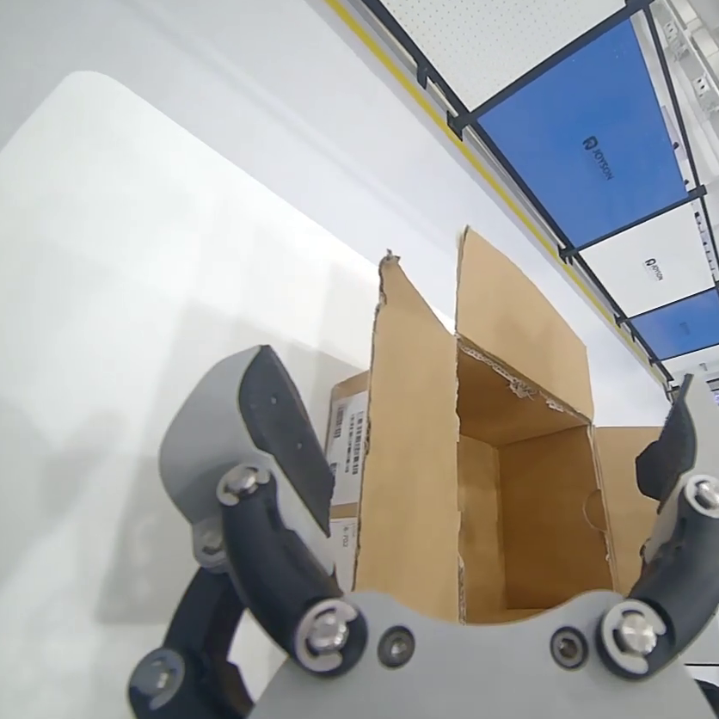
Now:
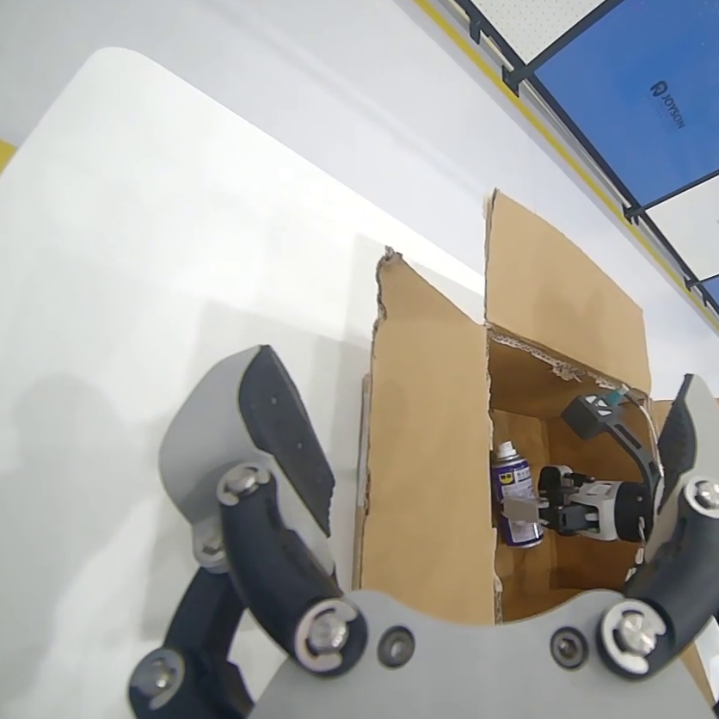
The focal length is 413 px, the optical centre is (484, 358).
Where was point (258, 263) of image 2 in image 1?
[230, 280]
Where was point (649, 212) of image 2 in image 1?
[582, 253]
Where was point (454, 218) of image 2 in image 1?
[401, 250]
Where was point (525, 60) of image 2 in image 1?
[469, 108]
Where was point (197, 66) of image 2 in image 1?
[144, 85]
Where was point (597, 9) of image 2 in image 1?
[536, 68]
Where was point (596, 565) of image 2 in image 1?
[550, 577]
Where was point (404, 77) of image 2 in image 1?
[354, 114]
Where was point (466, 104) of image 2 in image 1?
[413, 144]
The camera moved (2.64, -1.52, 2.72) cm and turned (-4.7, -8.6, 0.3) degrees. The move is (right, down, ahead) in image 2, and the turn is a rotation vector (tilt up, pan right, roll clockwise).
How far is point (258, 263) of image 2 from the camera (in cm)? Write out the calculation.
Match in image 1: (230, 280)
Lens distortion: too large to triangulate
Depth ≈ 35.1 cm
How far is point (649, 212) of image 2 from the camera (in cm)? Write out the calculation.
Match in image 1: (582, 253)
Lens distortion: small
Corrected for the turn = (582, 253) rotated by (4.7, 8.6, -0.3) degrees = (653, 209)
Disparity in x = 653 - 649 = 4 px, too small to triangulate
Depth ≈ 314.0 cm
